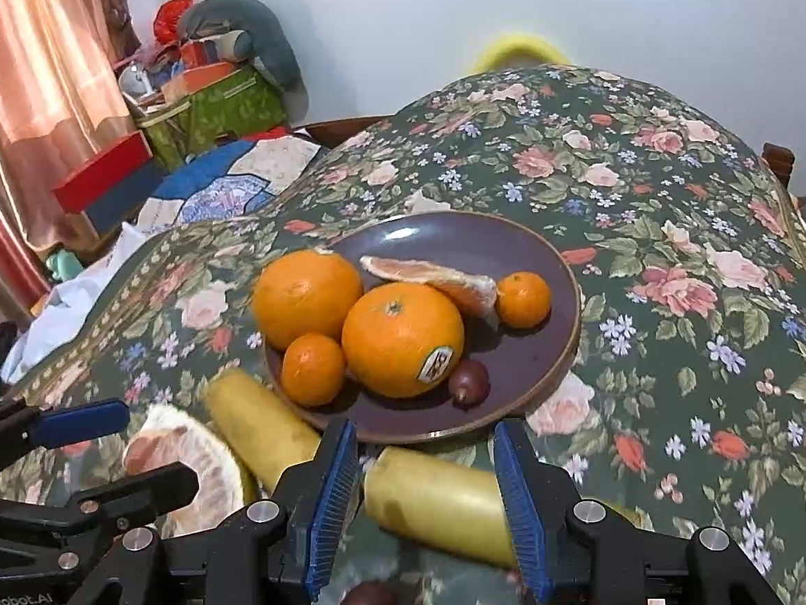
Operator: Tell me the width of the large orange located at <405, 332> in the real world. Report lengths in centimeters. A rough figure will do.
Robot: Approximately 6 centimeters.
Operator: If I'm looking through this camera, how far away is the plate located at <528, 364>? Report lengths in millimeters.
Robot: The plate located at <528, 364> sits about 220 millimeters away.
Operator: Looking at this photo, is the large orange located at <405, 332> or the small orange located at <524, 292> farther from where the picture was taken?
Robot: The small orange lies farther out.
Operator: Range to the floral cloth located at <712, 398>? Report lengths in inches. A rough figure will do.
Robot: Roughly 8 inches.
